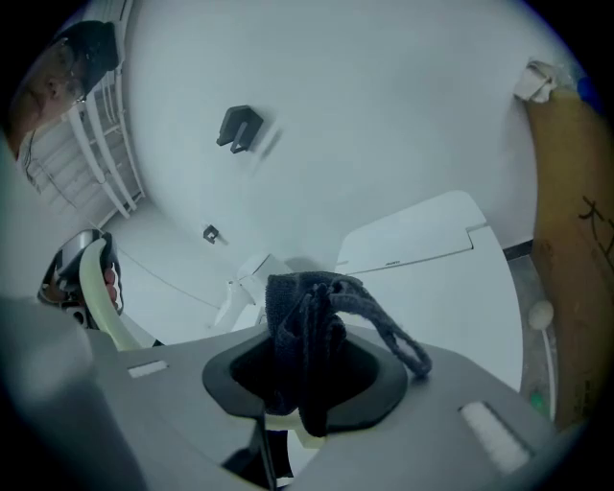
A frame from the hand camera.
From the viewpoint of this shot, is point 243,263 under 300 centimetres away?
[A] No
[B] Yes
B

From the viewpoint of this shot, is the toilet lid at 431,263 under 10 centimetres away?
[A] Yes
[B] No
B

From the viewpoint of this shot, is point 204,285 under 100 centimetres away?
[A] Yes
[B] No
B

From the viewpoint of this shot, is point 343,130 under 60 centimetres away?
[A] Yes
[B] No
A

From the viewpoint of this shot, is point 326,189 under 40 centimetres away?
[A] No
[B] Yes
A

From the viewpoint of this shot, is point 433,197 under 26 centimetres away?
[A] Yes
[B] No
B

